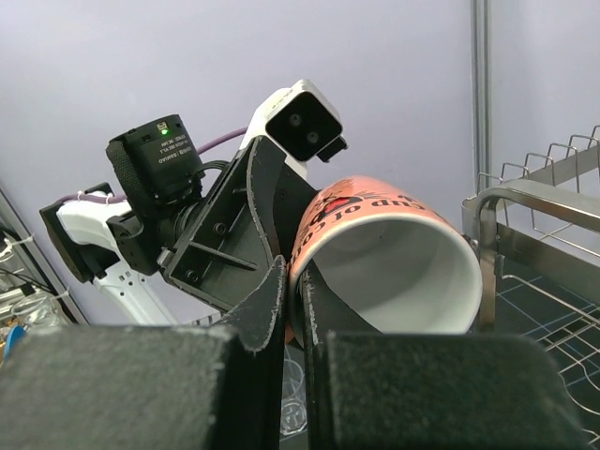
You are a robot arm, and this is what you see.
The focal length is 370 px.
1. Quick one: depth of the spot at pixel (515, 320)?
67.0 cm
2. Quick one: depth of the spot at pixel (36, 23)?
60.6 cm
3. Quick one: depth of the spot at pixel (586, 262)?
23.7 cm
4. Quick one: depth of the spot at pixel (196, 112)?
71.6 cm
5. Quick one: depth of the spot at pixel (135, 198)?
27.7 cm
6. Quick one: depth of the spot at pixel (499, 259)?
32.1 cm
